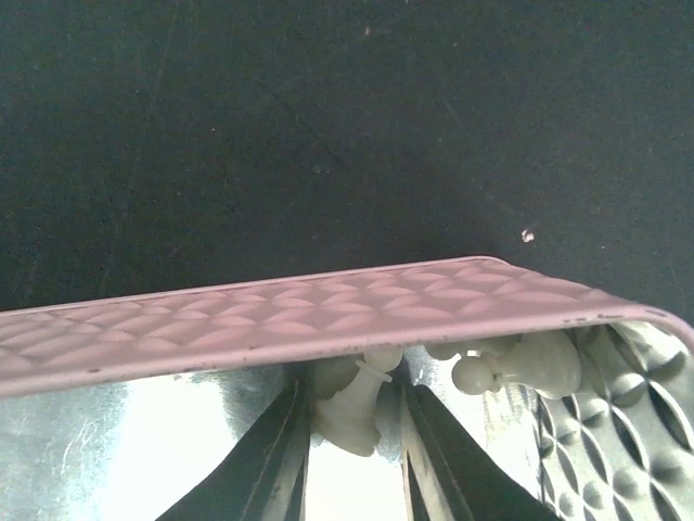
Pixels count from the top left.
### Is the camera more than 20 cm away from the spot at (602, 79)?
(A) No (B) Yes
A

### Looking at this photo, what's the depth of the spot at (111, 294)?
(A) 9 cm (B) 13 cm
A

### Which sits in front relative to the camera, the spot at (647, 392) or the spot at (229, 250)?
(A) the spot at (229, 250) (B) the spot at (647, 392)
B

